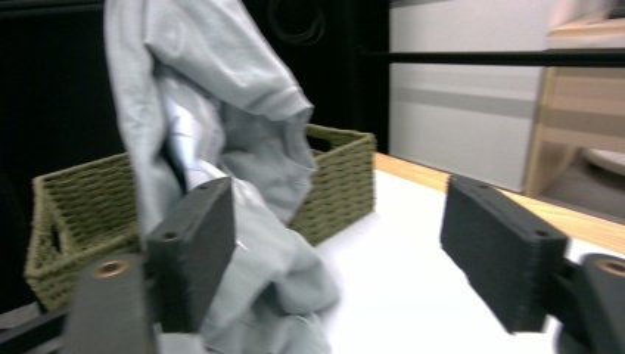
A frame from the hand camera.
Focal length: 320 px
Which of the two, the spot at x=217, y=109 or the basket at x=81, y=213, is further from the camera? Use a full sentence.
When the spot at x=217, y=109 and the basket at x=81, y=213 are compared by camera distance, the farther is the basket at x=81, y=213.

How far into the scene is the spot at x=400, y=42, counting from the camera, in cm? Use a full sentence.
The estimated depth of the spot at x=400, y=42 from the camera is 152.6 centimetres.

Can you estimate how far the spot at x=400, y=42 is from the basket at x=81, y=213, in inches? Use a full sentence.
Between the basket at x=81, y=213 and the spot at x=400, y=42, the distance is 58.2 inches.

